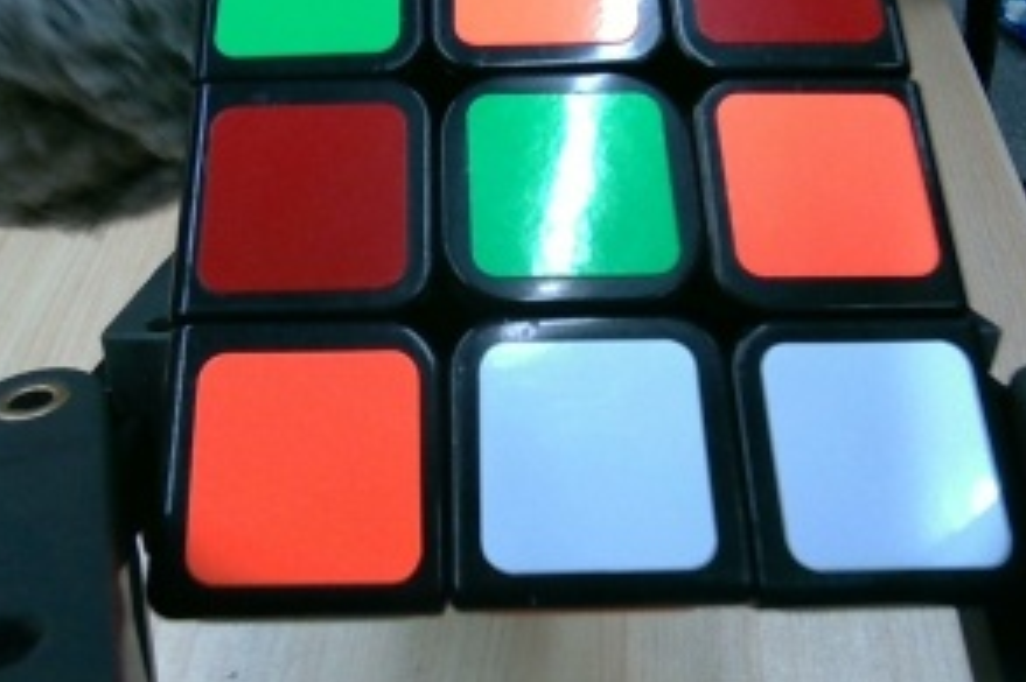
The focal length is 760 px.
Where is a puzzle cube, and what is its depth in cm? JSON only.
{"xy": [579, 243], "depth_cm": 7.1}
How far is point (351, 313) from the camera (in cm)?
7.0
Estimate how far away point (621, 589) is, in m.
0.062
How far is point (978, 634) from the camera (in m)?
0.067
